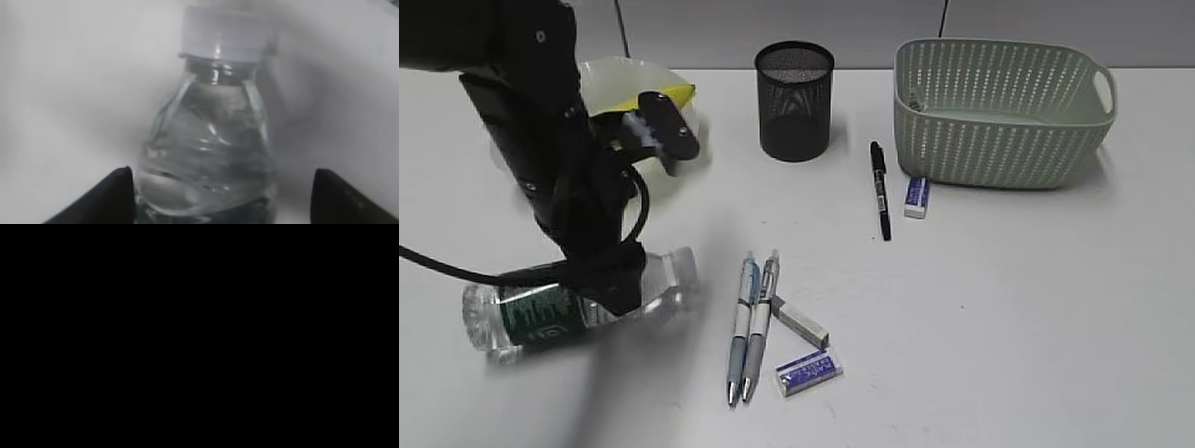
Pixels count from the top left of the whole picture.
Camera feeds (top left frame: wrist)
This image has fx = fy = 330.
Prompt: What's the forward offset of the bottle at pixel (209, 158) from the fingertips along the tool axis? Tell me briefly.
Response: About 0.9 inches, forward only.

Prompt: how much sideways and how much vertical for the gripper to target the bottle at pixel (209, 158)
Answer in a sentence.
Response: It needs 0.2 inches left and 0.2 inches up.

